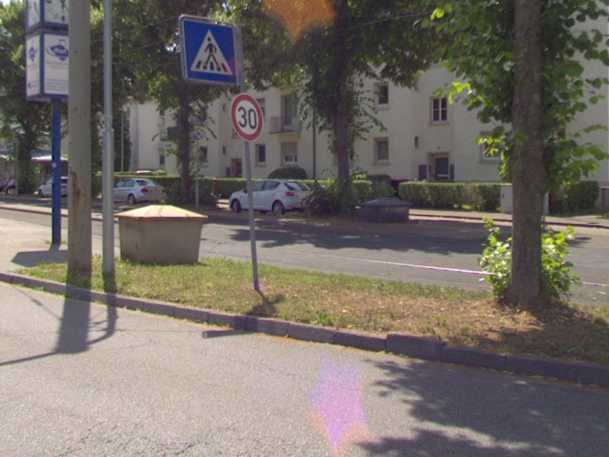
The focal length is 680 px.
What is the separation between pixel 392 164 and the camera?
36.6 m

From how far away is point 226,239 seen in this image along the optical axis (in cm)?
1744

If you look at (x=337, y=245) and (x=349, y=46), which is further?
(x=349, y=46)

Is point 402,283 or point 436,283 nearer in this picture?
point 402,283

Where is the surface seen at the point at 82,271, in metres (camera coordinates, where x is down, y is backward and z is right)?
(0.60, -9.56, -3.19)

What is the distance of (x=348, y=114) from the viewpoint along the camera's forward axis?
23.8 m

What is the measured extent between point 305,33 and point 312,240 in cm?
863

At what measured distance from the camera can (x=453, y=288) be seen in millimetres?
10464

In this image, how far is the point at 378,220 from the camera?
21969 mm

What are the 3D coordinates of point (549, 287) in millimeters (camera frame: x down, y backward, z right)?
(555, -7132, 2416)

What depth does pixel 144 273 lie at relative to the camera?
9445 mm

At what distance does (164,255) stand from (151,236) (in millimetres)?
385

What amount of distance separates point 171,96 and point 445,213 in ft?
42.4

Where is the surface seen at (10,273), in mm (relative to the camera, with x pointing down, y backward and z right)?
(642, -9656, -4296)

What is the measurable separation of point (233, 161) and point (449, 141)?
17.8m

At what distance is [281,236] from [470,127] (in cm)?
1739

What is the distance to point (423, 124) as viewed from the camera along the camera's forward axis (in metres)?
35.8

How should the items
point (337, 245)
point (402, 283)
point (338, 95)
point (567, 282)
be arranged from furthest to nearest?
1. point (338, 95)
2. point (337, 245)
3. point (402, 283)
4. point (567, 282)

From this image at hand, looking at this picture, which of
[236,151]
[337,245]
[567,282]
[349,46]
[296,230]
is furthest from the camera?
[236,151]

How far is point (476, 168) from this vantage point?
1304 inches

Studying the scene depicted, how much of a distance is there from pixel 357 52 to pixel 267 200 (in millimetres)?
7081

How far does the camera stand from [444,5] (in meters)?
7.30

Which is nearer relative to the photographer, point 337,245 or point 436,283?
point 436,283
